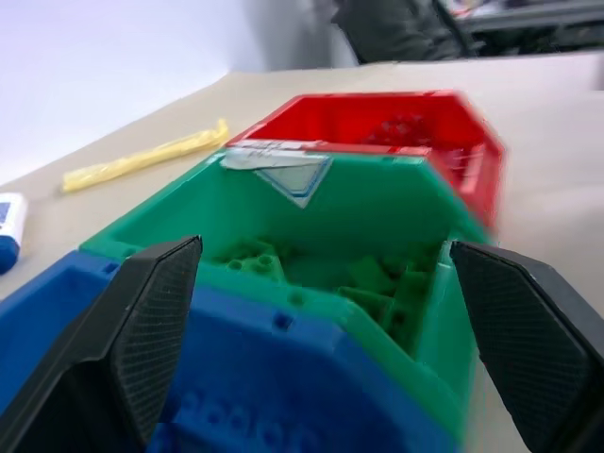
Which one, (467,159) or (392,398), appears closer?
(392,398)

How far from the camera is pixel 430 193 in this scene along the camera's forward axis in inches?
7.79

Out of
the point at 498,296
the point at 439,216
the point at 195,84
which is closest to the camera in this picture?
the point at 498,296

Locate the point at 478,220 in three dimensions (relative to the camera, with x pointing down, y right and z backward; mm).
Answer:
(-4, 98, -204)

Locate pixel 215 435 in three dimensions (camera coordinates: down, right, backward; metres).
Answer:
(0.088, -0.036, -0.155)

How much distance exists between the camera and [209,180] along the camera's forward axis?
0.25 metres

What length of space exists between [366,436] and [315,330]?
3.9 centimetres

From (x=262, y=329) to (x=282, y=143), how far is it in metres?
0.16

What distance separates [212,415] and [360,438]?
73 mm

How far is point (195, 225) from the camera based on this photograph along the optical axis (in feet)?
0.81

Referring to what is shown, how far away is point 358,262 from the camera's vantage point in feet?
0.73

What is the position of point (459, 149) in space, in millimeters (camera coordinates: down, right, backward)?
(-62, 125, -291)

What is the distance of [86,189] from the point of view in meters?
0.46

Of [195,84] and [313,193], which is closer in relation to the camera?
[313,193]

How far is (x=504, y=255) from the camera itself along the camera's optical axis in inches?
3.19

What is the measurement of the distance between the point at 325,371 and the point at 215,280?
0.05 metres

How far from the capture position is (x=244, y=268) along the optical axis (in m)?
0.23

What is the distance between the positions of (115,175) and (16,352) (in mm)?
351

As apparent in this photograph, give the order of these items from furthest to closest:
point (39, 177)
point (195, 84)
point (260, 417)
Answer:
1. point (195, 84)
2. point (39, 177)
3. point (260, 417)

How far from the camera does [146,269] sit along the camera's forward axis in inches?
2.87

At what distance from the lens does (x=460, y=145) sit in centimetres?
29.3

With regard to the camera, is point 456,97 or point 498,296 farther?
point 456,97

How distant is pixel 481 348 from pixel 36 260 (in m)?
0.39
